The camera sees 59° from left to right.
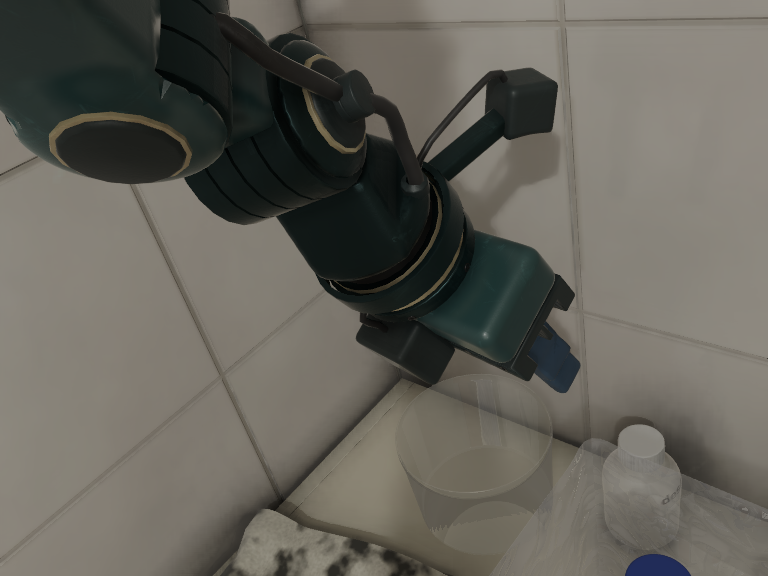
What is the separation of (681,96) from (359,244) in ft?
0.700

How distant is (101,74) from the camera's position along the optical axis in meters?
0.155

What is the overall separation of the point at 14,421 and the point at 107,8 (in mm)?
343

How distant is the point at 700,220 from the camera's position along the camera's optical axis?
39.6 centimetres

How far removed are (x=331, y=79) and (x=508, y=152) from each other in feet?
0.842

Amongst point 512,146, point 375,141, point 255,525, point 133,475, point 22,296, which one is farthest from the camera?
point 255,525

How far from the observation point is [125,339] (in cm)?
45.3

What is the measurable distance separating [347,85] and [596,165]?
249 millimetres

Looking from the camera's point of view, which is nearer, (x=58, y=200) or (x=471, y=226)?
(x=471, y=226)

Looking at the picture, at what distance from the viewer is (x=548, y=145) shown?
17.04 inches

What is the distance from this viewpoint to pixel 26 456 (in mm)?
419

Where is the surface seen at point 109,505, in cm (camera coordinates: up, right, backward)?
(-15.1, -19.0, -47.3)

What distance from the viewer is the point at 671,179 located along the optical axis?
393mm

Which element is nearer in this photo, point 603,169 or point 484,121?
point 484,121

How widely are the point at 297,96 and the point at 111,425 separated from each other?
0.331 metres

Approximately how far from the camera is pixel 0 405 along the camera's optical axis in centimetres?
40.0

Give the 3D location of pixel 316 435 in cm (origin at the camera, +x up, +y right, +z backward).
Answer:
(-13.5, -6.2, -62.7)

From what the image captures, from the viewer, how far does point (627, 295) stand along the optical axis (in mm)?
461

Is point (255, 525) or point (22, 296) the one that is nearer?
point (22, 296)

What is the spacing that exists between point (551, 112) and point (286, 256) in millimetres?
298

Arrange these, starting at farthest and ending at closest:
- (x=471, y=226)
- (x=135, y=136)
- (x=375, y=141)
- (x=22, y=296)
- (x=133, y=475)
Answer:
(x=133, y=475), (x=22, y=296), (x=471, y=226), (x=375, y=141), (x=135, y=136)

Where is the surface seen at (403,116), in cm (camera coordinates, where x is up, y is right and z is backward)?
(12.5, 1.4, -49.8)

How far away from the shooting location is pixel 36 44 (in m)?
0.143
